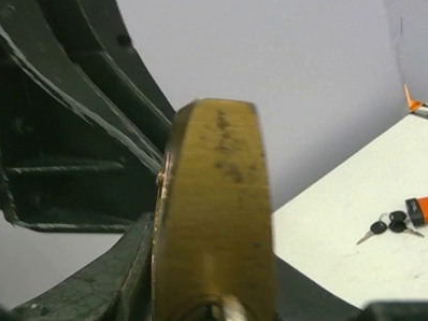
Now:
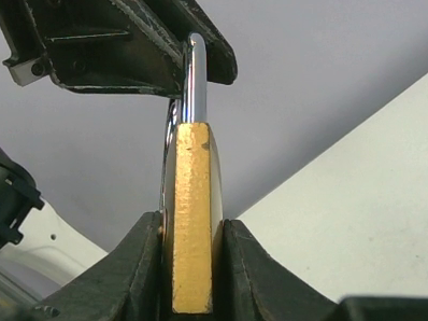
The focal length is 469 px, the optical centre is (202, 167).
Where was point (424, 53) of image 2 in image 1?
[338, 144]
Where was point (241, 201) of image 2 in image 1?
hidden
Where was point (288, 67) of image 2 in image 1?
hidden
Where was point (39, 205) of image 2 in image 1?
out of view
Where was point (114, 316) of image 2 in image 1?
on the gripper
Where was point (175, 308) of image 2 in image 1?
moved
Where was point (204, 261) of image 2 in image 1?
moved
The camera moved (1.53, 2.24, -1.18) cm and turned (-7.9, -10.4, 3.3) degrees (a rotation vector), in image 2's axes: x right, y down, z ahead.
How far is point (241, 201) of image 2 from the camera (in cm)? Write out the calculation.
Match in image 1: hidden, so can't triangulate
Estimated depth: about 90.0 cm
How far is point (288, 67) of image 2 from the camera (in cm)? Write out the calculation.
Match in image 1: hidden, so can't triangulate
Estimated depth: about 80.4 cm
